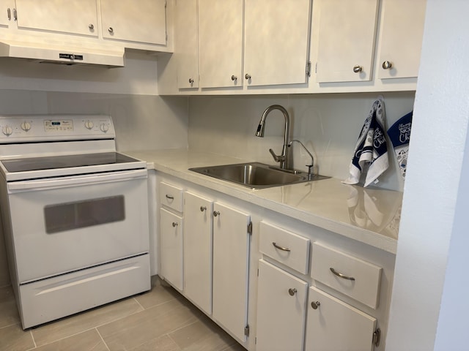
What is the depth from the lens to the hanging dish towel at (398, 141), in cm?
155.3
